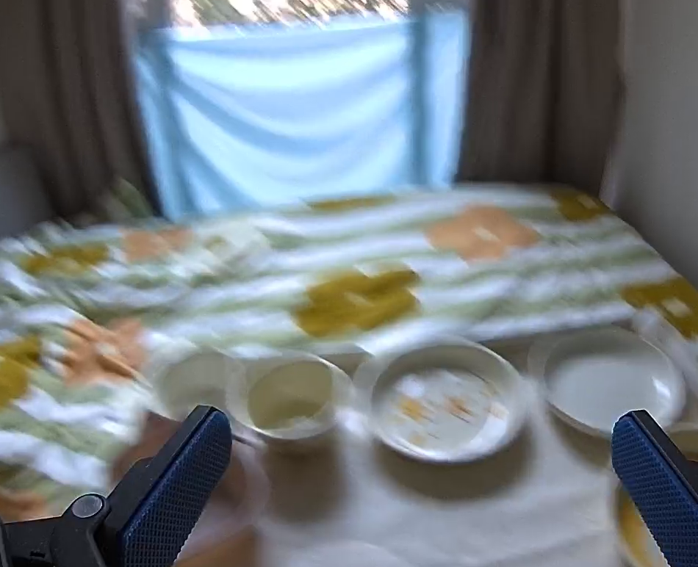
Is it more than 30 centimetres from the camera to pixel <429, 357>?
yes
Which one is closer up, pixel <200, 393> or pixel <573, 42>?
pixel <200, 393>
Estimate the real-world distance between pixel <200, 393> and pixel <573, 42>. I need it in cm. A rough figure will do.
142 centimetres
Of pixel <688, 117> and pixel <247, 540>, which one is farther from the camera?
pixel <688, 117>
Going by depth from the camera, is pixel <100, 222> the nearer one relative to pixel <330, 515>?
no
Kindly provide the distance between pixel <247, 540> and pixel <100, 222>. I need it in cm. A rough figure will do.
140 centimetres
